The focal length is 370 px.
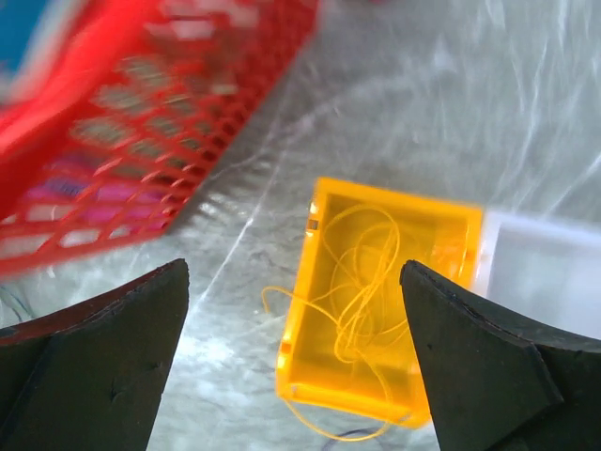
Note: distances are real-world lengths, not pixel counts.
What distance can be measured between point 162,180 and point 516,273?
306 mm

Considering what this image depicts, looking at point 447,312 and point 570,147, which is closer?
point 447,312

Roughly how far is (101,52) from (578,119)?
0.390m

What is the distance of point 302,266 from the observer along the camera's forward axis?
262 millimetres

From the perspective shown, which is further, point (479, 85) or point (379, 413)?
point (479, 85)

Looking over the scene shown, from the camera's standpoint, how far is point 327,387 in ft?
0.957

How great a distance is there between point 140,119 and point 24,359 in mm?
139

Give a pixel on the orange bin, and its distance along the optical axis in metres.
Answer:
(309, 358), 0.331 metres

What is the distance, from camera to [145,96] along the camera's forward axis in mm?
166

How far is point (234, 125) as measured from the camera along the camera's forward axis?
313 mm

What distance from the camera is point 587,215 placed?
333 millimetres

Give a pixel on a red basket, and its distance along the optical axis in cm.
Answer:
(141, 121), 17.9 cm

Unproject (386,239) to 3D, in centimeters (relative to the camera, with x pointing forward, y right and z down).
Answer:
(33.5, 7.2, 1.4)

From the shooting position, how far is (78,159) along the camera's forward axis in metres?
0.153

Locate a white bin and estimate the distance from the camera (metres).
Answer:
[546, 264], 0.327 metres

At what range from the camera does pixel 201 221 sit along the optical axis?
34.8 centimetres

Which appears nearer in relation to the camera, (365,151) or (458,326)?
(458,326)

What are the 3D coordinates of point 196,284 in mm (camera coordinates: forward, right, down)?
(344, -103, 57)

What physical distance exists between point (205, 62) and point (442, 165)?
23.4cm

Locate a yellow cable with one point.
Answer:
[376, 282]

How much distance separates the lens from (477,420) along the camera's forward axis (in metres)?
0.083
